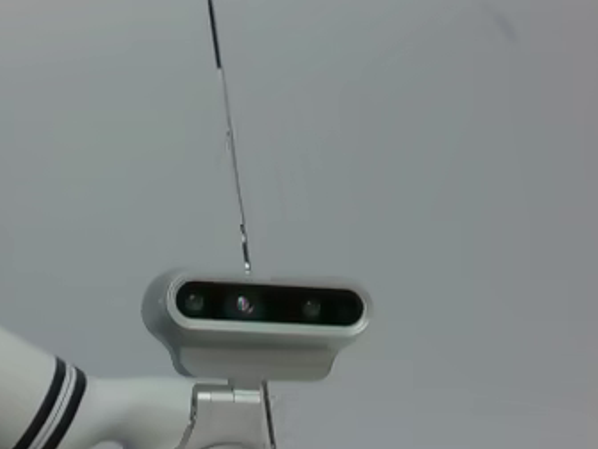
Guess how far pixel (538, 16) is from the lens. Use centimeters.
89.1 centimeters.
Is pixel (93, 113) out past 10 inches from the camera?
yes
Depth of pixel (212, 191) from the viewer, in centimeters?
Its depth is about 85.6 centimeters.
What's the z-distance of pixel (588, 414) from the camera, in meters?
Maybe 0.927 meters.
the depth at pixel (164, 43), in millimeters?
Approximately 839 millimeters.
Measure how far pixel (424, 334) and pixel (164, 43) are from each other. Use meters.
Best guess: 0.318 meters.
